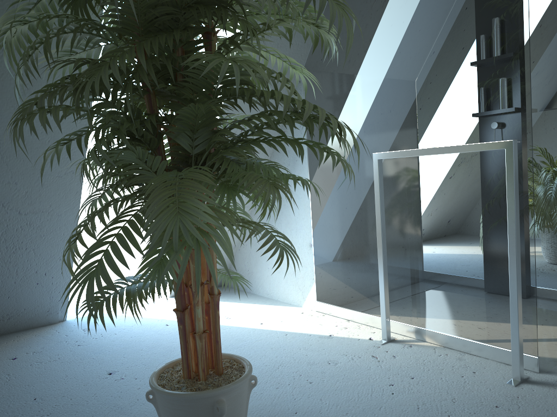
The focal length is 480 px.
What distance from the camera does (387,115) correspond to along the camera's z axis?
223 cm

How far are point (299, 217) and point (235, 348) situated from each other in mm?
880

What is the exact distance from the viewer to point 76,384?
1953 millimetres

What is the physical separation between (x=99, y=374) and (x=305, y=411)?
94 centimetres

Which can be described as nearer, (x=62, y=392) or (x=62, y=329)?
(x=62, y=392)

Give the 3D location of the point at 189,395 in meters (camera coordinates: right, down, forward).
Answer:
(-0.22, 0.47, 1.21)

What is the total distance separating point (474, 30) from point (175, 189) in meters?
1.36

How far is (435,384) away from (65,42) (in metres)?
1.62

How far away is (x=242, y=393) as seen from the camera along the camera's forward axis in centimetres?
130

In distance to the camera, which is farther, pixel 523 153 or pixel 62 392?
pixel 62 392

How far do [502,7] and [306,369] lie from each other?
157 cm

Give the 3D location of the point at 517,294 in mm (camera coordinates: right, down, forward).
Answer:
(837, 302, 1690)

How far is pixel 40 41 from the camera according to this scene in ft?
3.76

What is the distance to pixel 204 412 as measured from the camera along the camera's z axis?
123 centimetres

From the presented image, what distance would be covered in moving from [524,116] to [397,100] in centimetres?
58

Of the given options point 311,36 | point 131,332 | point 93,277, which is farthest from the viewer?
point 131,332

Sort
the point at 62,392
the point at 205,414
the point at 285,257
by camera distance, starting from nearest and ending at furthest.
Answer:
the point at 205,414 < the point at 62,392 < the point at 285,257

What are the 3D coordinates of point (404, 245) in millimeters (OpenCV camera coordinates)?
(579, 171, 2218)

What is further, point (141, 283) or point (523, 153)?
point (523, 153)

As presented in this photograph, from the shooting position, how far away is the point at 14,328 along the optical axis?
271 cm

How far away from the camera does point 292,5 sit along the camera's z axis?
115cm

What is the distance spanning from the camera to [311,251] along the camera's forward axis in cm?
274

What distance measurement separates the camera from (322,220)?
2.64 metres
